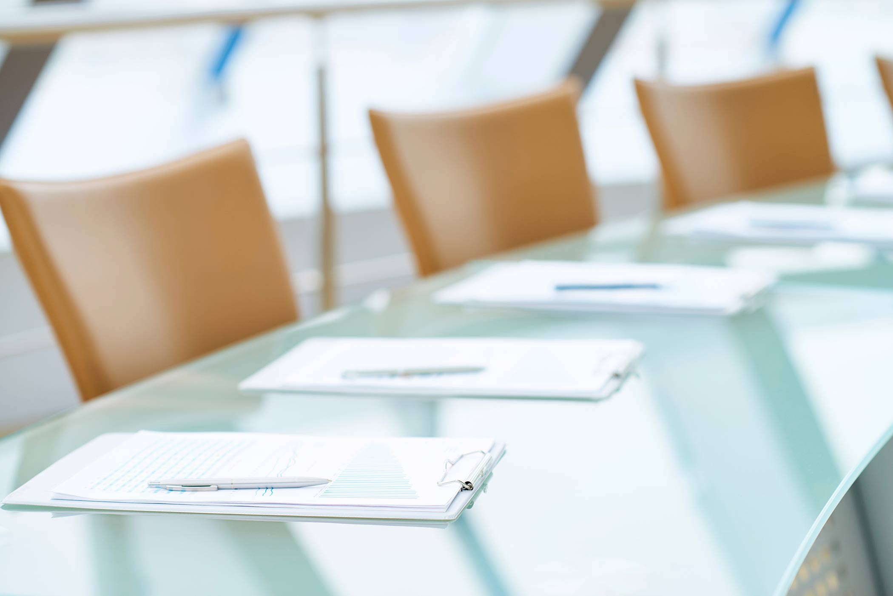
the metal pole near column 324, row 177 minus the notepad on table near column 450, row 366 depth (metres) = 1.42
camera depth of the white document near column 254, row 456 (metres) = 1.17
the metal pole near column 324, row 177 ↔ the white document near column 254, row 456 distance (metres) = 1.63
the silver pen near column 237, row 483 depth (from camera) (metres) = 1.12
